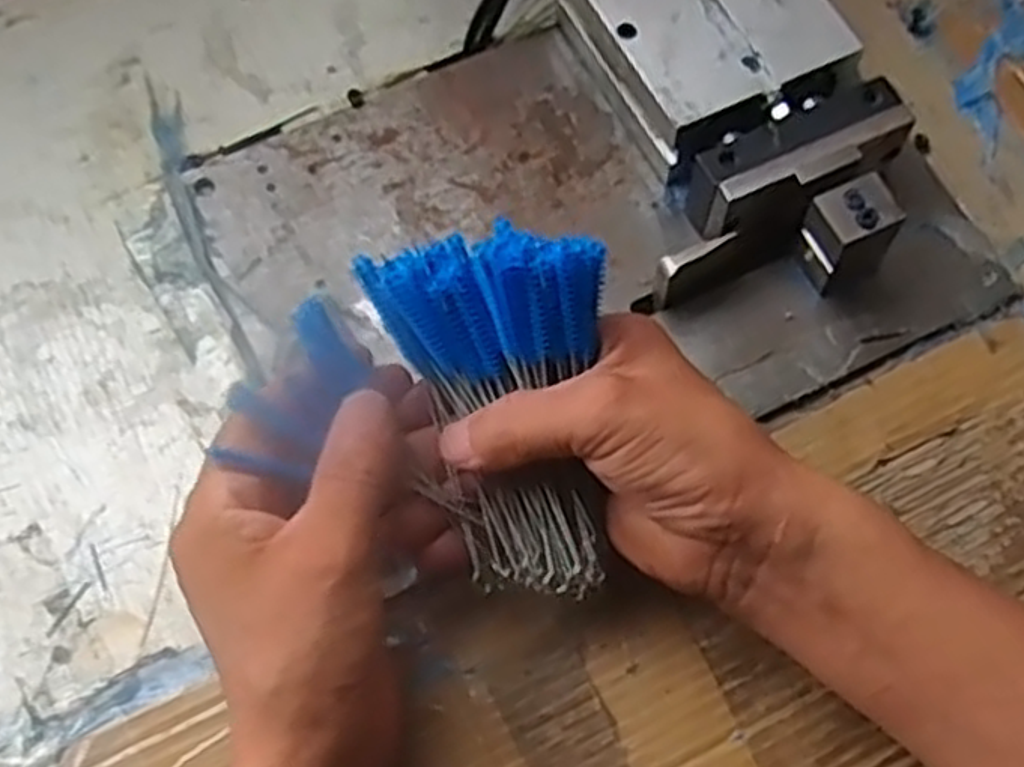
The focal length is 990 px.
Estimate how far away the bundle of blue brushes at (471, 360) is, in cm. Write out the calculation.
Opposite edges: (505, 221), (505, 586)
Actual span ≈ 13.0 cm
Apparent span = 586 − 221 = 365 px
Distance = focal length × actual span ÷ apparent span = 990 × 13.0 ÷ 365 = 35.3 cm
